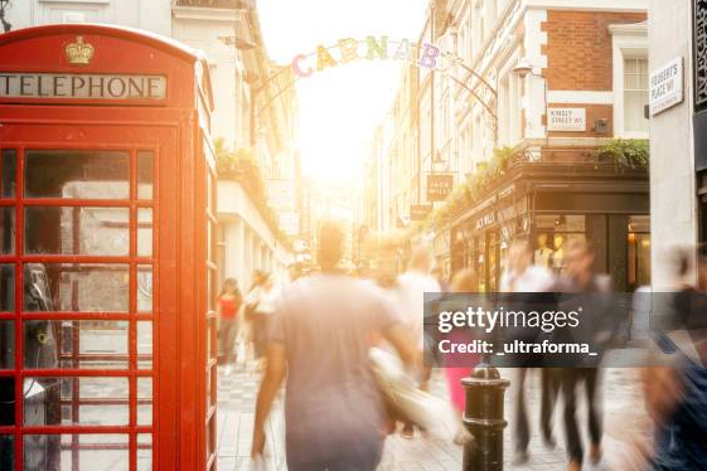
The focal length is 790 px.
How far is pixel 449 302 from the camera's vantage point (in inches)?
386

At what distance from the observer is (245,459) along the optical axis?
23.7 ft

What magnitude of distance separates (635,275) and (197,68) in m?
18.7

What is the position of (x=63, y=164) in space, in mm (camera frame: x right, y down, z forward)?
(-1551, -381, 4260)

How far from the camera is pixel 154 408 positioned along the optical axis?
388 centimetres

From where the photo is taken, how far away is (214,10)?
1989 centimetres

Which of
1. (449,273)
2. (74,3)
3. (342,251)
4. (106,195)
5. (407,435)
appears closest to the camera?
(342,251)

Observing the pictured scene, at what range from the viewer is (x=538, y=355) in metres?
9.04

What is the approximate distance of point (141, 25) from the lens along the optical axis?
19500 mm

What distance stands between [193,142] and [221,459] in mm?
4102

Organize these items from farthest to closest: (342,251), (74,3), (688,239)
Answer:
(74,3) → (688,239) → (342,251)

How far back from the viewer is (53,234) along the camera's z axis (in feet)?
14.0

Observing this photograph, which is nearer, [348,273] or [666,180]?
[348,273]

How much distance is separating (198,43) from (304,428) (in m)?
18.1

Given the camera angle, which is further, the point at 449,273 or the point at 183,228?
the point at 449,273

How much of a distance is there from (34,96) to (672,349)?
3.20 metres

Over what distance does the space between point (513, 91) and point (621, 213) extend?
4734 millimetres

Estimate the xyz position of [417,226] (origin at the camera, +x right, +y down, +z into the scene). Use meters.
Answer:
(3.48, -0.51, 43.01)

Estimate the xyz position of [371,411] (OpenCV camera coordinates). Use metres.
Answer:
(0.08, 0.76, 3.42)

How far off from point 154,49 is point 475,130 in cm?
2484

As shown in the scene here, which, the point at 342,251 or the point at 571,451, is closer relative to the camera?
the point at 342,251

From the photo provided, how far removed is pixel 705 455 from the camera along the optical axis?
3340 mm

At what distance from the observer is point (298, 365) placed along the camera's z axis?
3.45 m
